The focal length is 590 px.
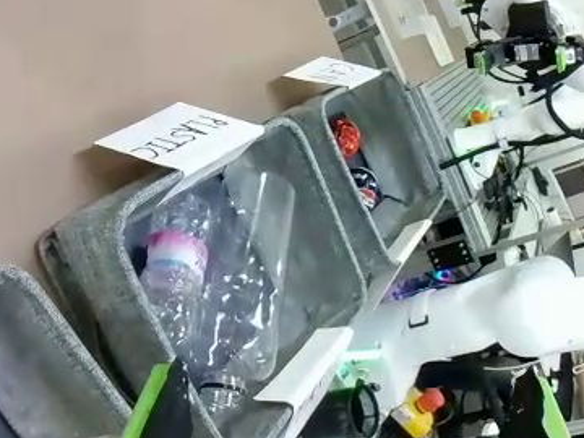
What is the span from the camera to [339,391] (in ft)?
2.795

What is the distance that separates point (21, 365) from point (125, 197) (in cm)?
14.4

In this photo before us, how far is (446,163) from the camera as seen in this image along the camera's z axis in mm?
1910

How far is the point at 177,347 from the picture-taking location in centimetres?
45.7

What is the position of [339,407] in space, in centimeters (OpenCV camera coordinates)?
(6.9, 27.4, 82.2)

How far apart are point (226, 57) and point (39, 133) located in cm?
30.9

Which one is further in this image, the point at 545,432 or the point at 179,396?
the point at 179,396

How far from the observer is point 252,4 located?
0.804 meters

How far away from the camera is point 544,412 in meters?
0.114

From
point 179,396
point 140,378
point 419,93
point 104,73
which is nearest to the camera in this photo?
point 179,396

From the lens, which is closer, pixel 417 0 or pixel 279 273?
pixel 279 273

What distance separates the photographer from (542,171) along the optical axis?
8.784 feet

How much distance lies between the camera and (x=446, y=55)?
7.378 ft

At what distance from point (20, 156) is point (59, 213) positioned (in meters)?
0.057

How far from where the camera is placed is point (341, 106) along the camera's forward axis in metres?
0.897

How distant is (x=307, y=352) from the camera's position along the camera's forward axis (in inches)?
21.84

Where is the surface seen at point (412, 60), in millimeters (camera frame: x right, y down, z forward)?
(397, -525, 1872)

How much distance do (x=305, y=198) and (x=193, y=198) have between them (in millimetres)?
143

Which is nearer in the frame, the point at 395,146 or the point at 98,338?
the point at 98,338

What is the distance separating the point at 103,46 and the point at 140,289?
0.949 ft

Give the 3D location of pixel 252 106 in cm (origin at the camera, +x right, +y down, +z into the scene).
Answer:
(-5.0, -14.1, 72.7)

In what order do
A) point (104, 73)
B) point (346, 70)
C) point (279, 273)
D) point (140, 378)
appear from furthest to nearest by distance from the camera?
point (346, 70), point (279, 273), point (104, 73), point (140, 378)
